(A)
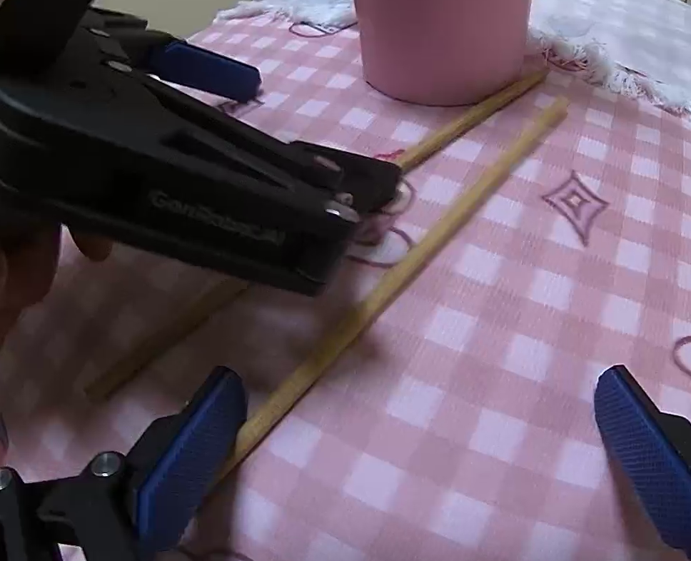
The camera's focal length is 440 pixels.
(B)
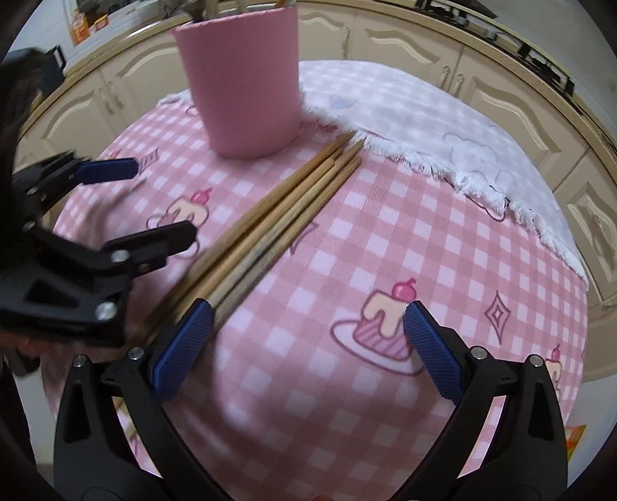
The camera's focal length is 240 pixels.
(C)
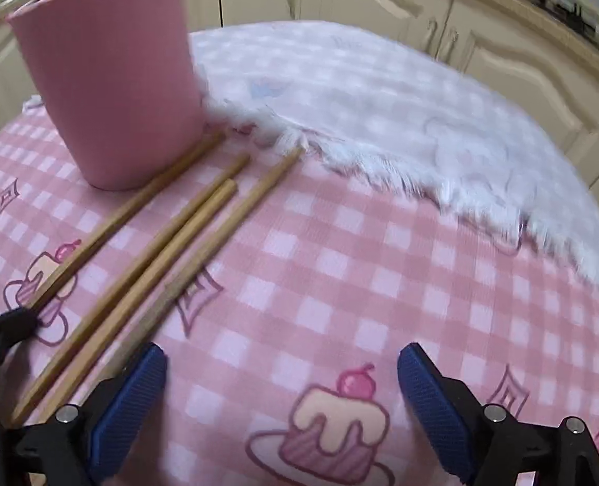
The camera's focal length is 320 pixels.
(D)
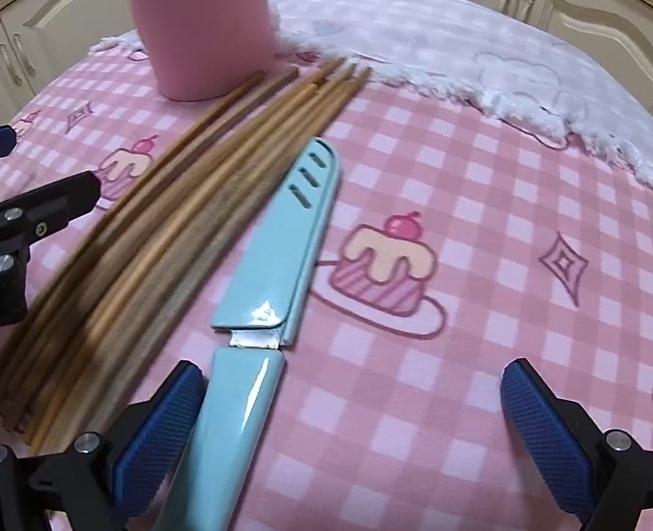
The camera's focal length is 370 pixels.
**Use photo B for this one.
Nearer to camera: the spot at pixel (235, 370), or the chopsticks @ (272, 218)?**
spot at pixel (235, 370)

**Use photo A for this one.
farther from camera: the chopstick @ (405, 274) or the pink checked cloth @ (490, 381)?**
chopstick

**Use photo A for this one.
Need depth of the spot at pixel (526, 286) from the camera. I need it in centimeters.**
12.6

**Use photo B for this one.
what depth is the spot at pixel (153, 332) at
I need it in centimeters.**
10.5

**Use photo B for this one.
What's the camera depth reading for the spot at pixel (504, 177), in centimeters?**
16.3

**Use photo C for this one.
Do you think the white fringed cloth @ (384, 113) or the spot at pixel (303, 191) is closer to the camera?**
spot at pixel (303, 191)

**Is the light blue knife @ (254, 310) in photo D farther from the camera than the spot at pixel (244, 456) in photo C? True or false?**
True.

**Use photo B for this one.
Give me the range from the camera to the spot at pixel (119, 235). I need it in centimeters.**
13.8

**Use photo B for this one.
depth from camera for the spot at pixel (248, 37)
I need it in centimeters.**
9.1

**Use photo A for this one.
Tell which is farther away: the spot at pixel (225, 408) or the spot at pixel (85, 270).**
spot at pixel (85, 270)

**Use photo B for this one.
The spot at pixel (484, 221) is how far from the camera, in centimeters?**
14.5

